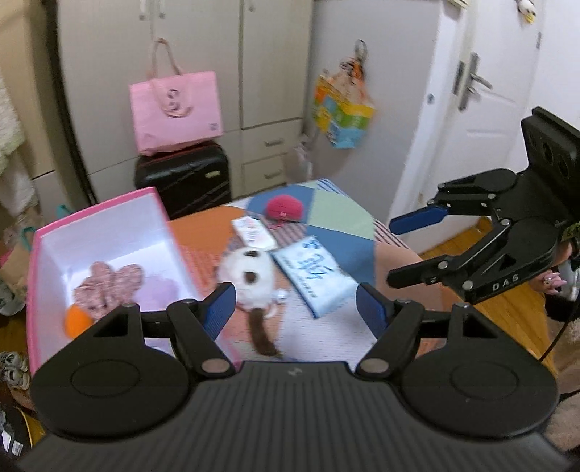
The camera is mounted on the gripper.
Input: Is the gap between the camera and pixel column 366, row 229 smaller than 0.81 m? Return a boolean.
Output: true
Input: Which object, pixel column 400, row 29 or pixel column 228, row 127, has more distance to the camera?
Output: pixel column 228, row 127
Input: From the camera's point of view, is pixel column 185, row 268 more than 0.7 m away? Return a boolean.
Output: false
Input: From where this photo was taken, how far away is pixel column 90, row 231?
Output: around 0.317 m
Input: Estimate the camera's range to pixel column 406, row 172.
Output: around 0.892 m
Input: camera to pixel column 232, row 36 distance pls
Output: around 0.855 m
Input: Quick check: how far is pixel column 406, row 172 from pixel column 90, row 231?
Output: around 0.928 m
